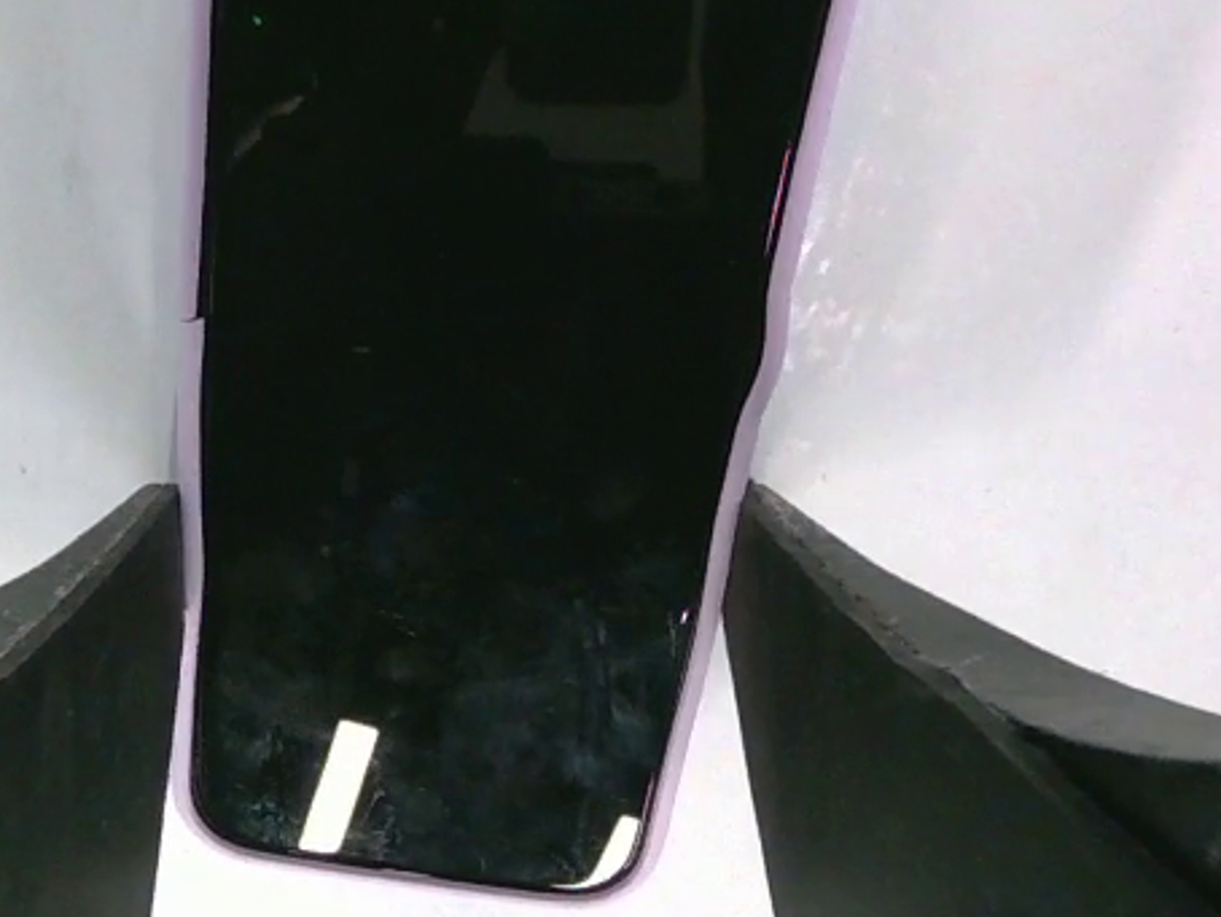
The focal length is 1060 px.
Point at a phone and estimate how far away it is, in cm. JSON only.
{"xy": [488, 334], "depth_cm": 14.1}
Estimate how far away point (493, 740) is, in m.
0.163
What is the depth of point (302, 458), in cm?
14.8
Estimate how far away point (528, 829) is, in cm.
16.8
